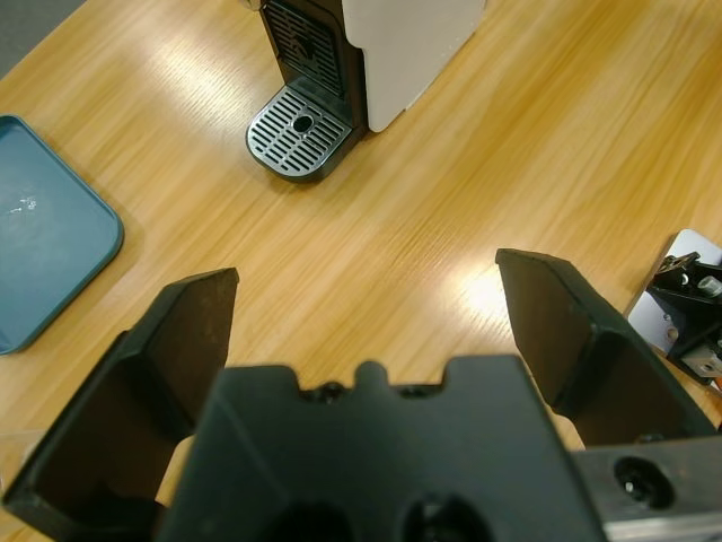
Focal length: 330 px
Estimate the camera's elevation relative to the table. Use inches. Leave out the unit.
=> 11.4
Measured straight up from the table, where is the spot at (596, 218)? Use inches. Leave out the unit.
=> 0.0
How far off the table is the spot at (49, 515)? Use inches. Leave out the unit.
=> 9.1
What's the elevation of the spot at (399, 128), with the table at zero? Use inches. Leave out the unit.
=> 0.0
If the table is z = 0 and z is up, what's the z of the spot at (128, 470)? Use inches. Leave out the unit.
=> 8.3
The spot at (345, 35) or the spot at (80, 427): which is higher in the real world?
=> spot at (80, 427)
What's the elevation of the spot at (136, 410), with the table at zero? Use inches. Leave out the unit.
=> 8.3
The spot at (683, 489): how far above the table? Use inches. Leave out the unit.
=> 9.3
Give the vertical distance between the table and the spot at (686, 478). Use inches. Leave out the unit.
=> 9.3
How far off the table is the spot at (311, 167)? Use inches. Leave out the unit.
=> 1.0
